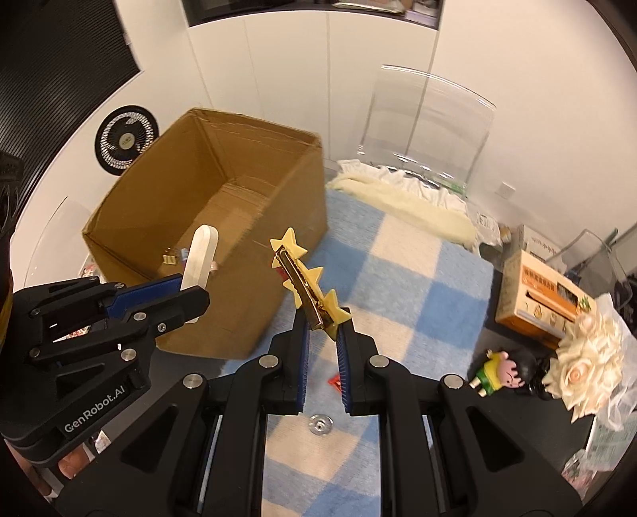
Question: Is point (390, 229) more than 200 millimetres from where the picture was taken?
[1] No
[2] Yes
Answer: 2

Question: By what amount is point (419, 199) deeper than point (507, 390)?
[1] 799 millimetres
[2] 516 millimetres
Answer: 2

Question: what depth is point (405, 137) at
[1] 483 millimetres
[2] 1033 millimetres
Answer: 2

